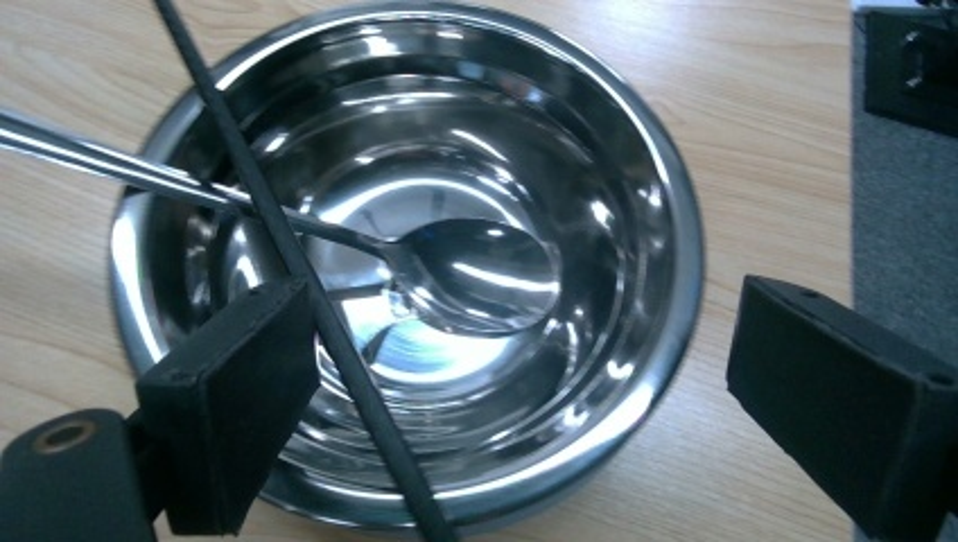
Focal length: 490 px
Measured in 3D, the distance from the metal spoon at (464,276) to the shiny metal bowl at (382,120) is 5.8 cm.
